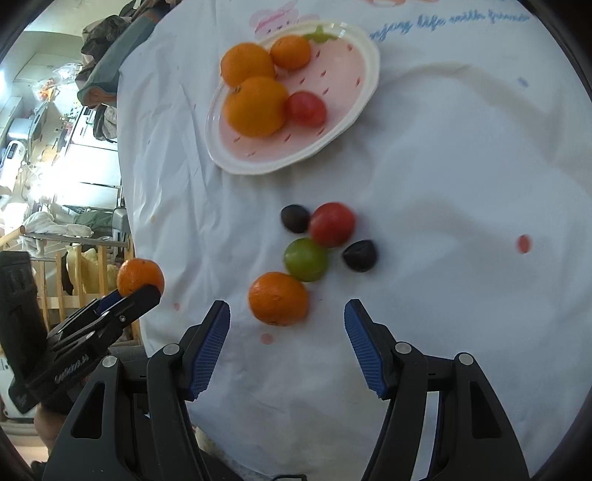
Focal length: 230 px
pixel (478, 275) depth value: 9.7 centimetres
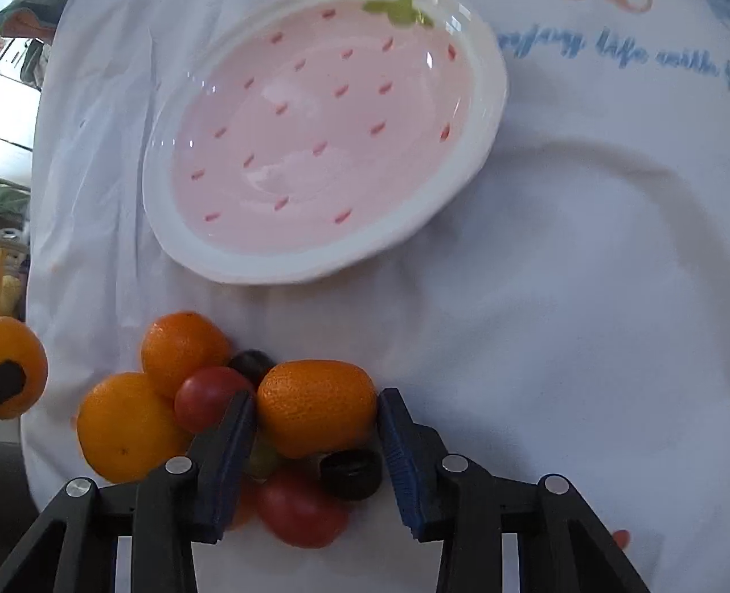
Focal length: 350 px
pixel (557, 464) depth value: 9.7 centimetres
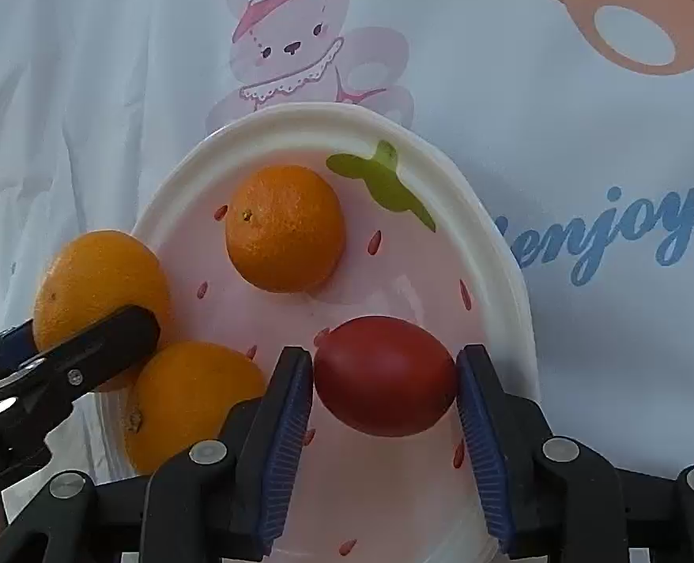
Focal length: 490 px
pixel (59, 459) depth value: 24.6 centimetres
